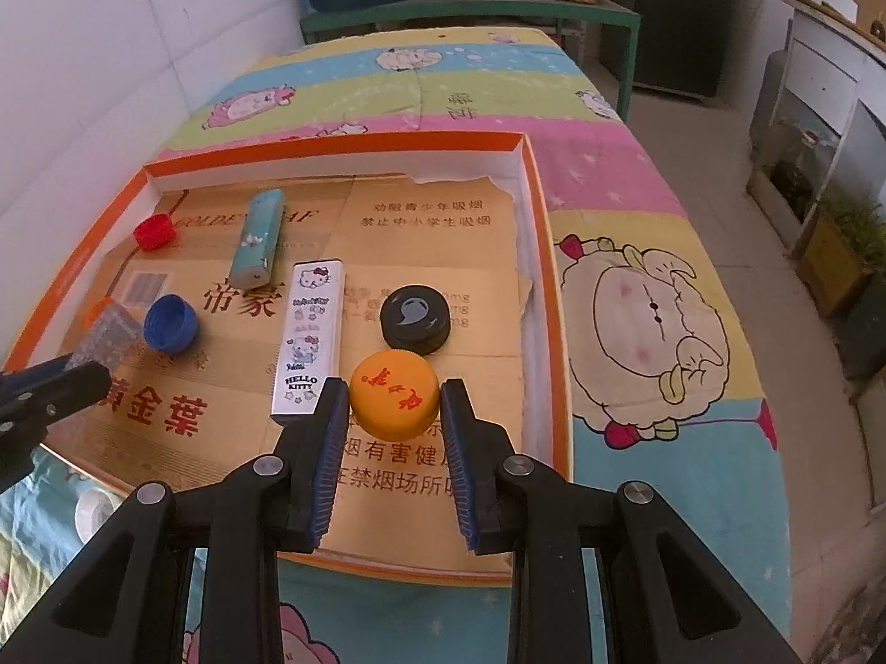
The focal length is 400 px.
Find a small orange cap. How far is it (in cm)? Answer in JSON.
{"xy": [395, 391], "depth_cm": 12.0}
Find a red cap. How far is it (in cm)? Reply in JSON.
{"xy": [156, 228], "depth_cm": 23.5}
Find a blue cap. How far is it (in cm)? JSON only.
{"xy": [171, 324], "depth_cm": 18.0}
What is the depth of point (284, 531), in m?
0.064
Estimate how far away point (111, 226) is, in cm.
24.4
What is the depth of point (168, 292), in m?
0.205
